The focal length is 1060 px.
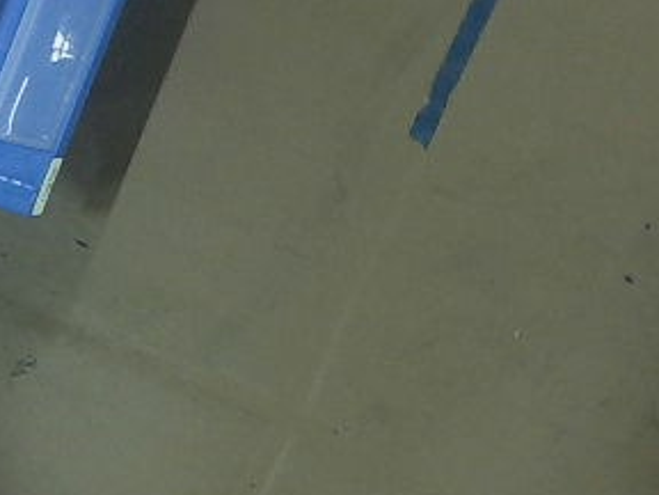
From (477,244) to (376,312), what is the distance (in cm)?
5.1

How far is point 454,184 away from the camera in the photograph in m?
0.45

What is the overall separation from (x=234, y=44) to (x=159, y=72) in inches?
1.33

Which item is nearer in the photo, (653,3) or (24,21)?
(24,21)

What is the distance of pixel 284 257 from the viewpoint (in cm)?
45.4

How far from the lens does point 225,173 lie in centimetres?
45.0

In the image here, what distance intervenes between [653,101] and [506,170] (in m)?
0.07

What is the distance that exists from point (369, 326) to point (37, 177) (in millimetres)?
153

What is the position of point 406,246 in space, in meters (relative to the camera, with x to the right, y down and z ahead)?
(0.032, 0.000, 0.454)

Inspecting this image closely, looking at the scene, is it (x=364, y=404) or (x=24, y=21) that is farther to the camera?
(x=364, y=404)

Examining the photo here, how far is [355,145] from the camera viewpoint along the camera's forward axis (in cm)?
45.0

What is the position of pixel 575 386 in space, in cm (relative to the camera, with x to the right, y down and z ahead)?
(10.5, 6.0, 46.2)

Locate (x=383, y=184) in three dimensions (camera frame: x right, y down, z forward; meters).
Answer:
(0.022, -0.026, 0.452)

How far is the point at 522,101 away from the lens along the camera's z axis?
1.476ft

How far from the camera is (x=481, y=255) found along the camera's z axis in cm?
45.6

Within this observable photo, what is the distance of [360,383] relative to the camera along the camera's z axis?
459 millimetres

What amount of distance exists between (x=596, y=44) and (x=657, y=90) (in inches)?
1.25

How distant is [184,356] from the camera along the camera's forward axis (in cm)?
45.7

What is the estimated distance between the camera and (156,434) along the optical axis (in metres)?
0.46

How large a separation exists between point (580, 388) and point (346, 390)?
0.10 m

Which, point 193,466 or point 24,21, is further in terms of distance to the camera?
point 193,466
